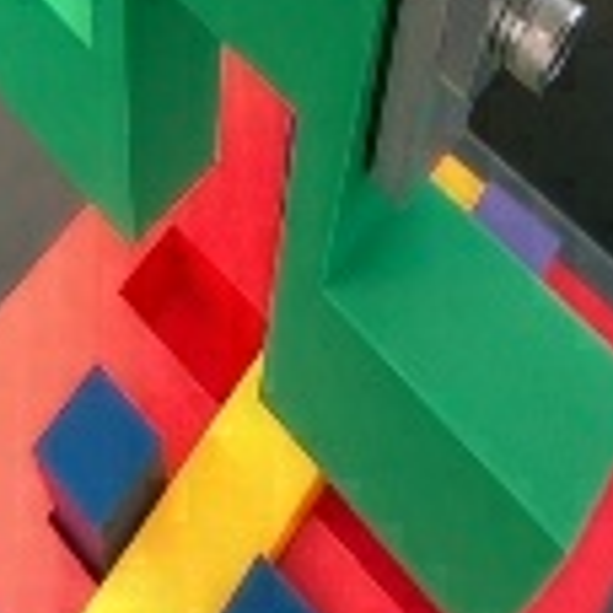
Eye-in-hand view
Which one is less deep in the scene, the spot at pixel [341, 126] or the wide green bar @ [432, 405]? the spot at pixel [341, 126]
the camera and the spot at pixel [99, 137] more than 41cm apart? no
